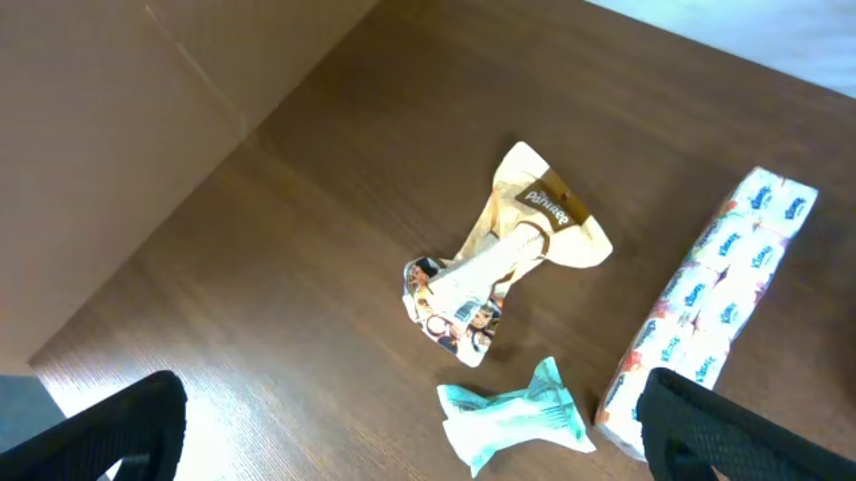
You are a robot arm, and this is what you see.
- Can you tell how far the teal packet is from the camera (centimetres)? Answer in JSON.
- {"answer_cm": 37.1}
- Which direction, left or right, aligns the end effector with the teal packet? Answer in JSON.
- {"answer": "right"}
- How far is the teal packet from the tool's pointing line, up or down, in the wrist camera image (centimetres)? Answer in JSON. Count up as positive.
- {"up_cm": -23.1}
